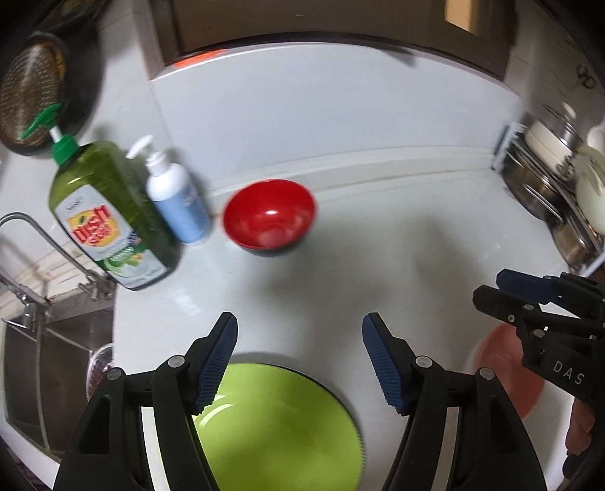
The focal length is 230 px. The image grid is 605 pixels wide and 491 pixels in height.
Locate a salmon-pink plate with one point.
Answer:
(503, 374)

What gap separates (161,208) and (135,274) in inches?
4.01

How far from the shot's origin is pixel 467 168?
43.3cm

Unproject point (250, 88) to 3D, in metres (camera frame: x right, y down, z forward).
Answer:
(-0.062, -0.214, 0.233)

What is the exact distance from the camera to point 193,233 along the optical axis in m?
0.319

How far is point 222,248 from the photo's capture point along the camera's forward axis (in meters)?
0.339

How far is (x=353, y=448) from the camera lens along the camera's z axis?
0.549 feet

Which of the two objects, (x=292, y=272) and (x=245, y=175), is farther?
(x=245, y=175)

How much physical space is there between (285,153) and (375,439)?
0.405 metres

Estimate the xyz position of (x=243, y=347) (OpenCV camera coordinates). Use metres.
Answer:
(-0.068, 0.109, 0.258)

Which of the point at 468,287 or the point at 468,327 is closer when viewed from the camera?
the point at 468,327

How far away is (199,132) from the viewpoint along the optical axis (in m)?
0.263

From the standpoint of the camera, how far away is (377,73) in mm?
244

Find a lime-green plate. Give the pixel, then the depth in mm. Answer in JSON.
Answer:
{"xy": [280, 427], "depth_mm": 198}

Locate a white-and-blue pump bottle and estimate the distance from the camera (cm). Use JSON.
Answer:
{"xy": [178, 200], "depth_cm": 26.1}

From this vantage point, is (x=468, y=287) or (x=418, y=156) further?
(x=418, y=156)

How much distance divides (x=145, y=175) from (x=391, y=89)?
0.377 meters

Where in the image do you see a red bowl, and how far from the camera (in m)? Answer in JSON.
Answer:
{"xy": [269, 215], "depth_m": 0.338}

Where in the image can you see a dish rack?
(553, 181)

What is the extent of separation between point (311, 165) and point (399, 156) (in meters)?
0.173

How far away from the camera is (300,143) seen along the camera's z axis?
1.069 feet

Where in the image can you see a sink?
[45, 359]

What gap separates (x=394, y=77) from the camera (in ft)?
0.825
